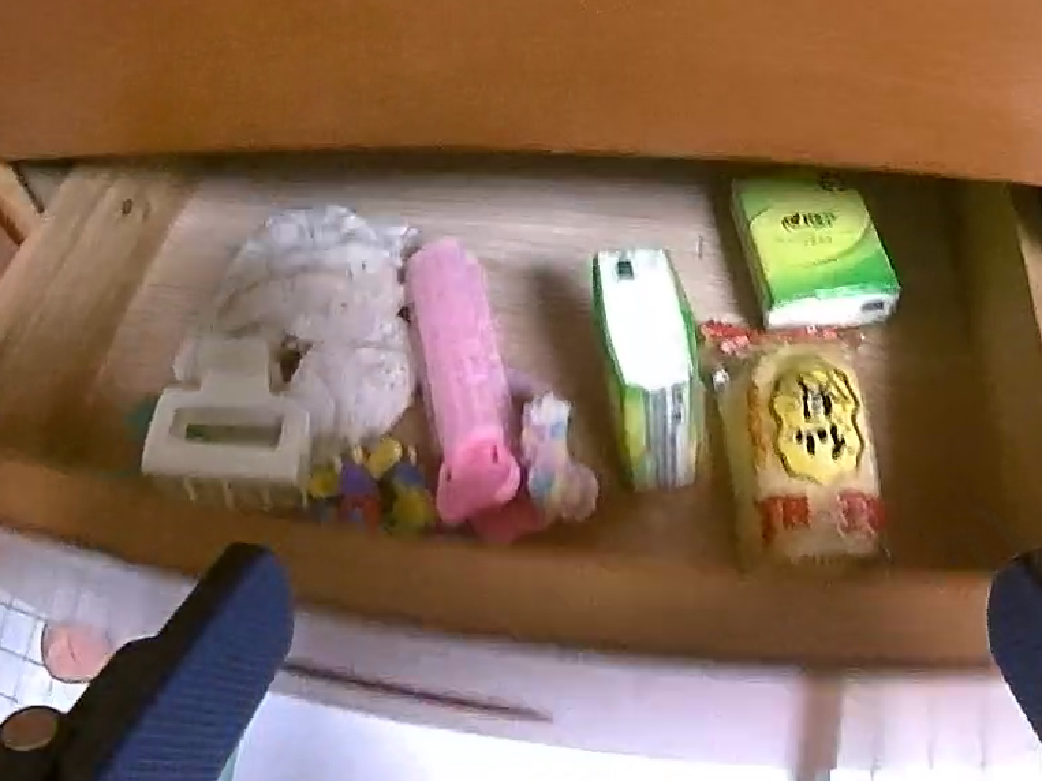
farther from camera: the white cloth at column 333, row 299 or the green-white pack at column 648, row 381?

The more distant is the white cloth.

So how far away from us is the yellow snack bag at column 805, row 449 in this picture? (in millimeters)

About 233 mm from the camera.

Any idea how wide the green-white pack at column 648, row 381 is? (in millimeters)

About 22 mm, judging by the image.

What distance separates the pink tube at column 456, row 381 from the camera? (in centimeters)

Approximately 24.9 cm.

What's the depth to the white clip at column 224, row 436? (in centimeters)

23.6 cm or so.

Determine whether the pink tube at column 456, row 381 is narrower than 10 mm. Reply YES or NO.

NO.

